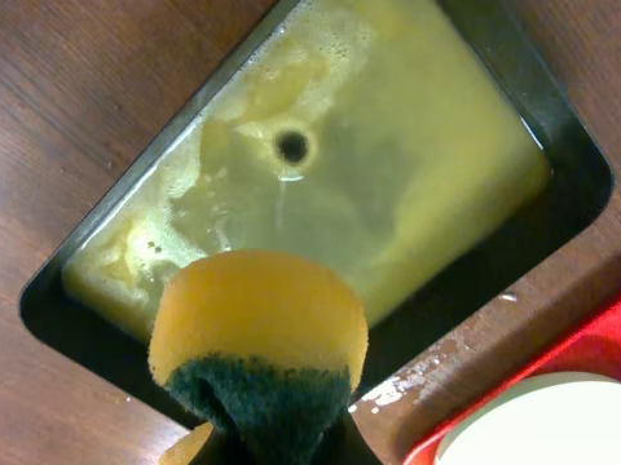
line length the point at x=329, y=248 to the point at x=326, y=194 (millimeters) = 35
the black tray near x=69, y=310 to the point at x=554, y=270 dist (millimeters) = 307
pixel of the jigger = Not in frame.
